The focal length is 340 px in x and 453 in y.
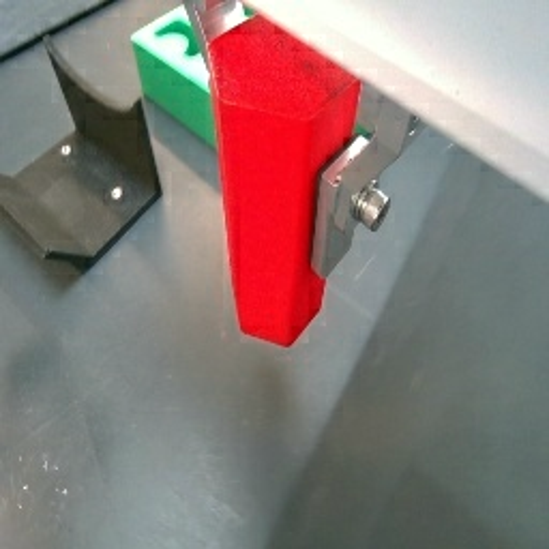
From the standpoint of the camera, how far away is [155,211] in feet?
0.99

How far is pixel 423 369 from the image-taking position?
18.8 centimetres

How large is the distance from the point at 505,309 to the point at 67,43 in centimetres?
52.4

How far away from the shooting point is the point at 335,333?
251mm

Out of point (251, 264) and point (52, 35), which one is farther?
point (52, 35)

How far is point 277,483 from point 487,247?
177 mm

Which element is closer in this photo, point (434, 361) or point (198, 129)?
point (434, 361)

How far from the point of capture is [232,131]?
3.98 inches

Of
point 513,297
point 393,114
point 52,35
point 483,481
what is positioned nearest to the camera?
point 393,114

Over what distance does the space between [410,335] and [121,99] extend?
14.03 inches

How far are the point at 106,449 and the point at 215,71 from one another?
0.622ft

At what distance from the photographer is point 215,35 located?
0.375 feet

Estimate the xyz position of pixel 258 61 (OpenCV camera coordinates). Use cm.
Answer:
(-0.3, -4.9, 10.3)

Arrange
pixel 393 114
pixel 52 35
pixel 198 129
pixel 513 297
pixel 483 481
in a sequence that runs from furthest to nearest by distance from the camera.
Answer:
pixel 52 35 → pixel 198 129 → pixel 513 297 → pixel 483 481 → pixel 393 114

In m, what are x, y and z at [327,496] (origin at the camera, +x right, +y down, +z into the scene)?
(0.031, 0.088, 0.175)

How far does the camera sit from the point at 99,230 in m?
0.28

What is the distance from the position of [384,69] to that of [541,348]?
144 millimetres

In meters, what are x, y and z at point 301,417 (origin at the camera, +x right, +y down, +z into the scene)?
(0.022, 0.071, 0.222)

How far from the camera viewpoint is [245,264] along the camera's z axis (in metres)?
0.14

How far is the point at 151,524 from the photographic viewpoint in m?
0.19

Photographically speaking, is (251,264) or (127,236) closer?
(251,264)

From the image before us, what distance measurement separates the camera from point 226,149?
0.11 m

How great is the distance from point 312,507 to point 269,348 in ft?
0.29
